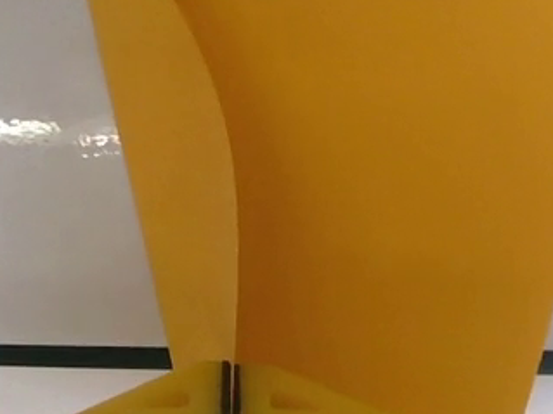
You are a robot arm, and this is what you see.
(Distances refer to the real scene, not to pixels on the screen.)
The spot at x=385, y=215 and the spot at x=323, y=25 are 3.0cm apart.
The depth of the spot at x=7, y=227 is 11.3cm.
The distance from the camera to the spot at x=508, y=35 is 9.9cm.
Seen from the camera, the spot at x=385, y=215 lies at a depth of 10.4cm.
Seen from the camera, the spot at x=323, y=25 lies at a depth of 9.8cm.
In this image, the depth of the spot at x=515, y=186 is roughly 10.2cm.
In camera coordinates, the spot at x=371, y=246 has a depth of 10.5cm.
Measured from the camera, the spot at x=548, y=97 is 10.0cm away.
